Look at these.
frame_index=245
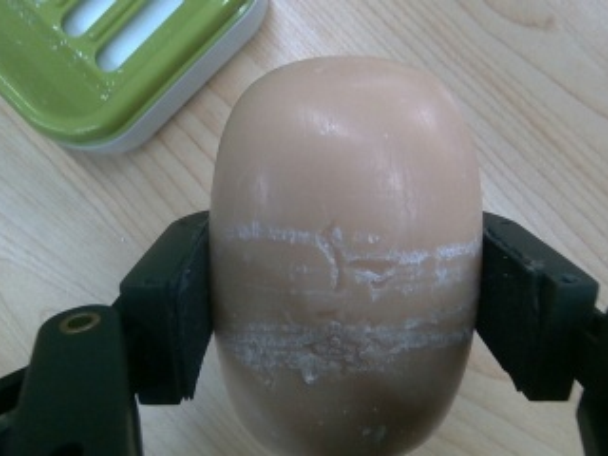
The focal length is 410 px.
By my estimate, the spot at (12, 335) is 0.169 m from the camera.
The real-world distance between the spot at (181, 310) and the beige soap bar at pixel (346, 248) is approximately 0.030 m.
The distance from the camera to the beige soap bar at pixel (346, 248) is 0.072 m.
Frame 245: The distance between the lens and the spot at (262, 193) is 0.074 m.
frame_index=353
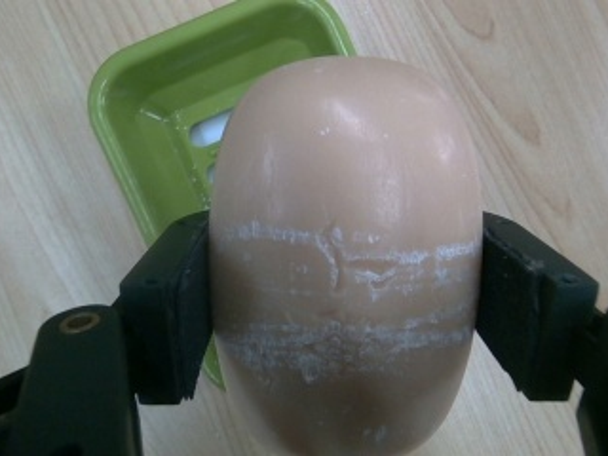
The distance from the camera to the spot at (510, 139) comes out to 0.177 m.
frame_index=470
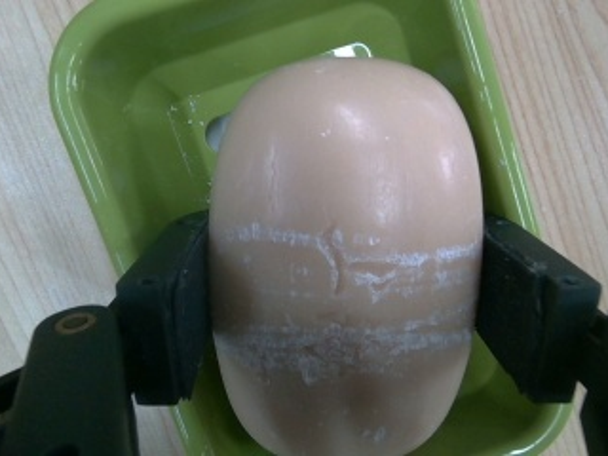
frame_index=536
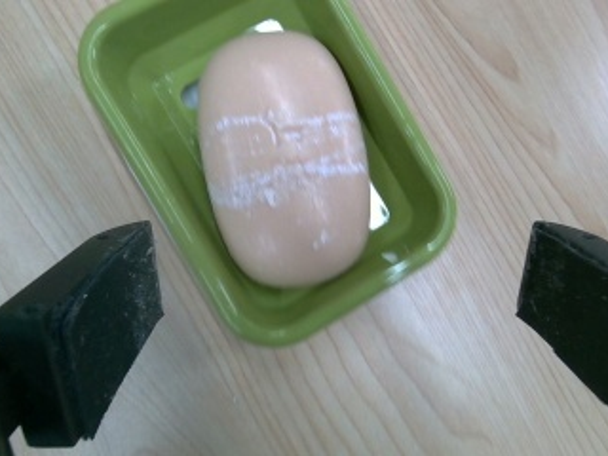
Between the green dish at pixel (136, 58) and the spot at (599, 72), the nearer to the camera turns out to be the green dish at pixel (136, 58).
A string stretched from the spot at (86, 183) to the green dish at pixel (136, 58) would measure 0.055 m.
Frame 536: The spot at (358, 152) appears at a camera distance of 0.131 m.
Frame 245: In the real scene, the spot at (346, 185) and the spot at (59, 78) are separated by 0.127 m, point to point.
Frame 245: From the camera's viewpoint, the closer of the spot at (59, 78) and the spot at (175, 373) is the spot at (175, 373).
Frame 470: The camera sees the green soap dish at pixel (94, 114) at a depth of 0.087 m.
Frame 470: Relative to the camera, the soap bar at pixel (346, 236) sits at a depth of 0.071 m.
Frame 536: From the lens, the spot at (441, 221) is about 0.142 m away.
